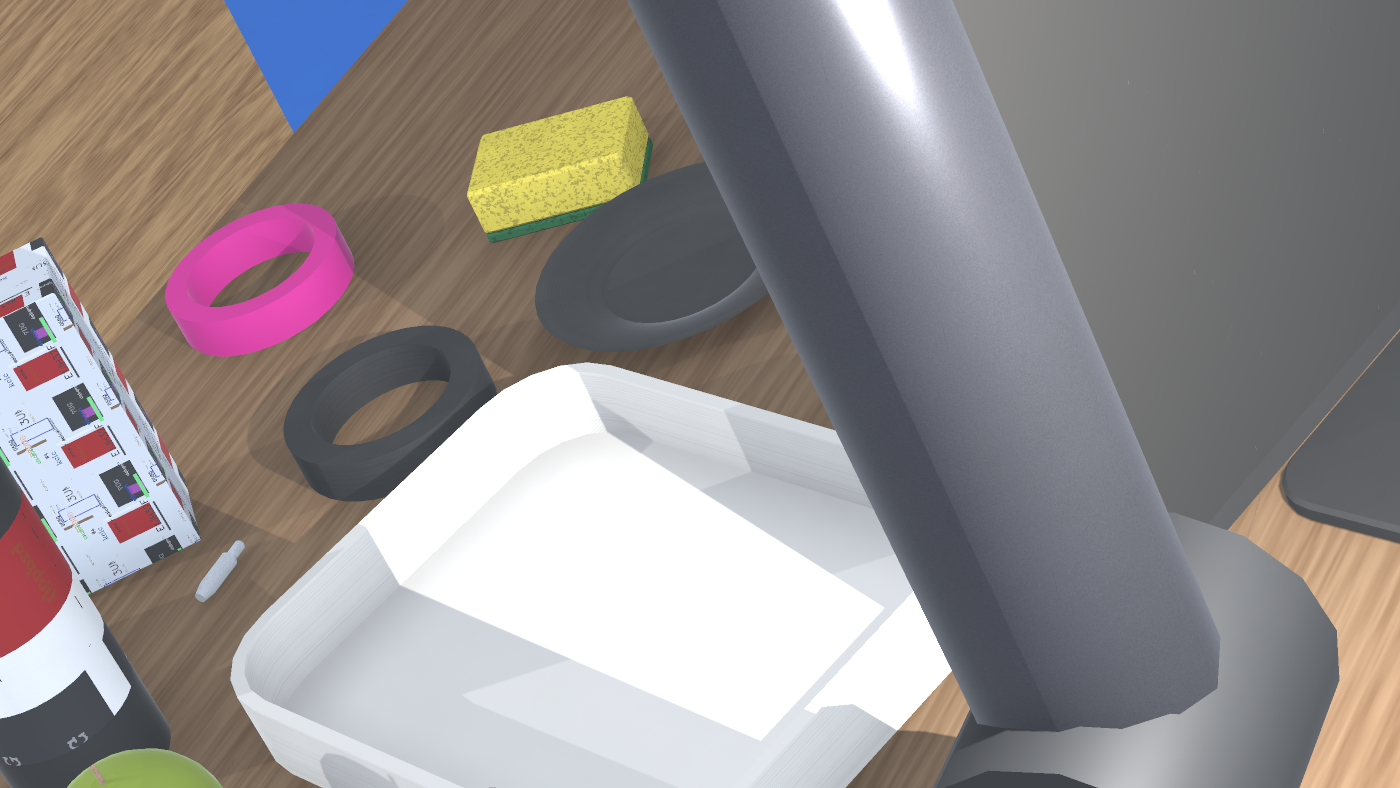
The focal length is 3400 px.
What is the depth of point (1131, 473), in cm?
101.5
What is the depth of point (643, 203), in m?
1.768
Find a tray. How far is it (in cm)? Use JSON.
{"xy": [600, 607], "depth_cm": 153.1}
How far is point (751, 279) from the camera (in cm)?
168.3
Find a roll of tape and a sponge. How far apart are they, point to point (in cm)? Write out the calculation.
Roll of tape: at (272, 306), depth ≈ 180.3 cm
Sponge: at (558, 168), depth ≈ 178.2 cm
Difference in the image plane ≈ 16.8 cm
Depth difference = 180.3 - 178.2 = 2.1 cm
Total distance = sqrt(difference in the image plane^2 + depth difference^2) = sqrt(16.8^2 + 2.1^2) = 16.9 cm
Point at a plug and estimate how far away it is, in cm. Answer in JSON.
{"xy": [219, 572], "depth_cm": 165.5}
